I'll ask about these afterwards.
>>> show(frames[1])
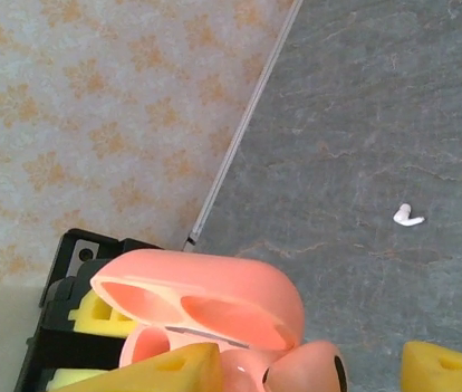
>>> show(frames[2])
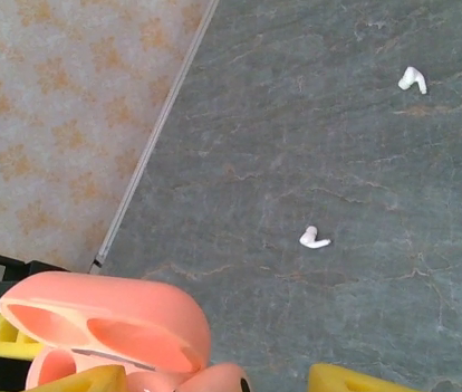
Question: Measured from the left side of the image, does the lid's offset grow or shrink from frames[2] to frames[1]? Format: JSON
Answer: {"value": "grow"}

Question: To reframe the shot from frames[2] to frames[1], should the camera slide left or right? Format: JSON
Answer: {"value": "left"}

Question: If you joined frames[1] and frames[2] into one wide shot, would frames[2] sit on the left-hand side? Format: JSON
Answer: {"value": "no"}

